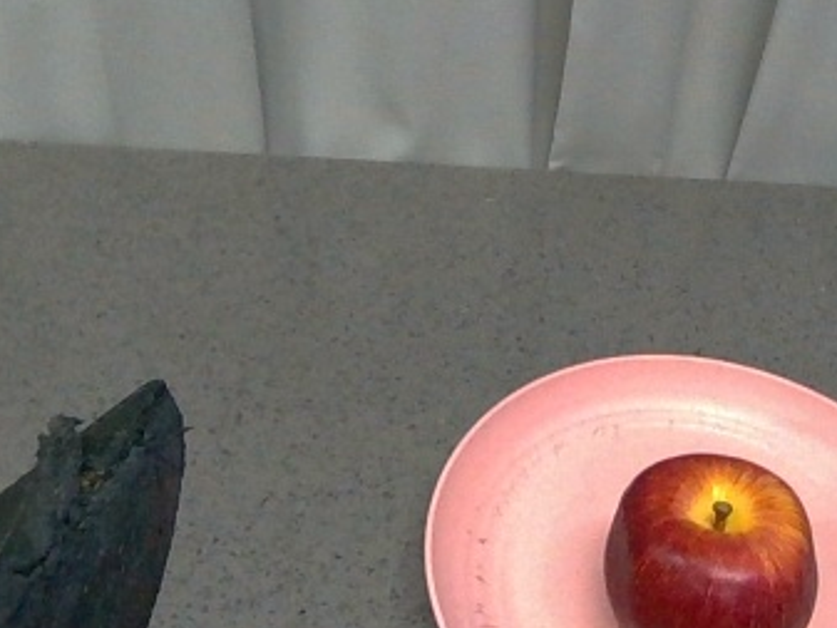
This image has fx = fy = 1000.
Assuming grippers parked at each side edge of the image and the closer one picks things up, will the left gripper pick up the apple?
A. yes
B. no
B.
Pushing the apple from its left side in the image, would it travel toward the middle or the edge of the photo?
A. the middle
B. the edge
B.
